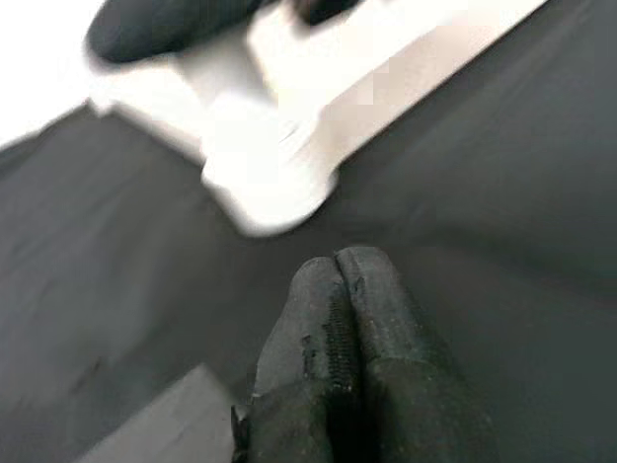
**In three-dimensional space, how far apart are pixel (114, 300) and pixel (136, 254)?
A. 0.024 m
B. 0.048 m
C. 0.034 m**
C.

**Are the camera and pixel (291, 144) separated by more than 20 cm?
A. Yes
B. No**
B.

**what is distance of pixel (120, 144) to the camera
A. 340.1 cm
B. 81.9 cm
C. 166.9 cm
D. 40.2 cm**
D.

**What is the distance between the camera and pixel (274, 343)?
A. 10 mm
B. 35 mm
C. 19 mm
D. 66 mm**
D.

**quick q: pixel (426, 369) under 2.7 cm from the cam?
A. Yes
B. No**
B.

